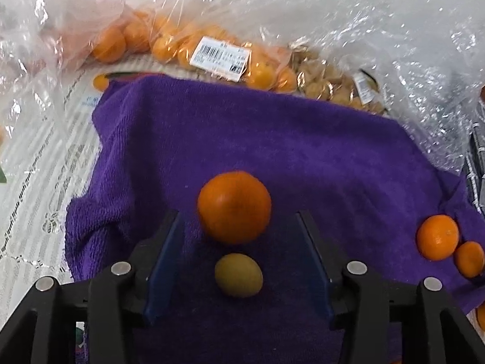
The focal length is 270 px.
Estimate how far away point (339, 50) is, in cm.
29.0
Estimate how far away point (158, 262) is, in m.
0.08
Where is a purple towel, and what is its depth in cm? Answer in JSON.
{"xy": [217, 352], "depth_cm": 10.7}
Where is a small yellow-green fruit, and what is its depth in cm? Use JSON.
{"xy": [239, 275], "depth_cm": 12.4}
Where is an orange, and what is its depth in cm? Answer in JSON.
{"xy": [234, 204], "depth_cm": 12.9}
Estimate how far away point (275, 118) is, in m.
0.23
